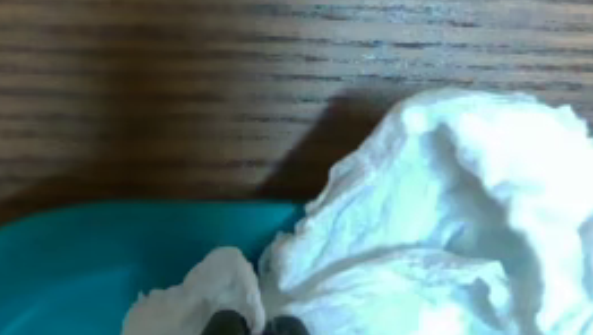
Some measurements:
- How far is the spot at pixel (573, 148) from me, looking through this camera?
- About 111 mm from the camera.
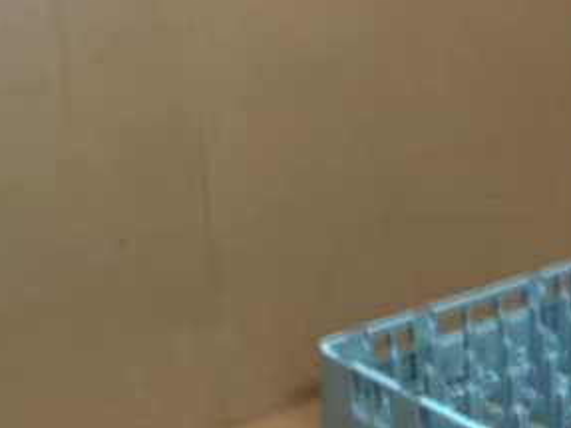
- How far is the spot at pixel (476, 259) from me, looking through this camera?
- About 918 mm from the camera.
